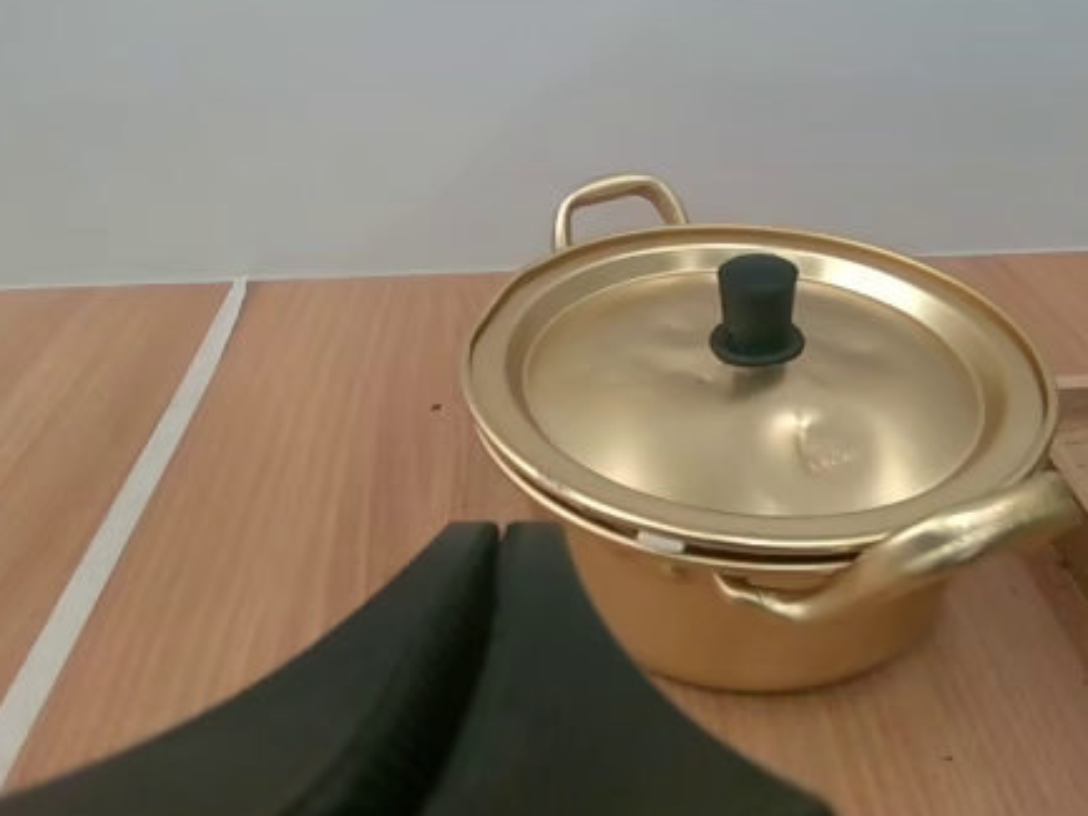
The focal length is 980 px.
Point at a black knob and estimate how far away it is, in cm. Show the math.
Location: (755, 335)
Endpoints: (756, 254), (756, 365)
Span in pixels = 365 - 254 = 111 px
True span ≈ 3.2 cm
Distance = focal length · true span / span in pixels = 980 · 3.2 / 111 = 28.3 cm
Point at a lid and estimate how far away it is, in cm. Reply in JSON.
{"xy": [722, 387], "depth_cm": 27.3}
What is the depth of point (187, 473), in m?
0.36
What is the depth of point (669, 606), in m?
0.25
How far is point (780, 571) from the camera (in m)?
0.22
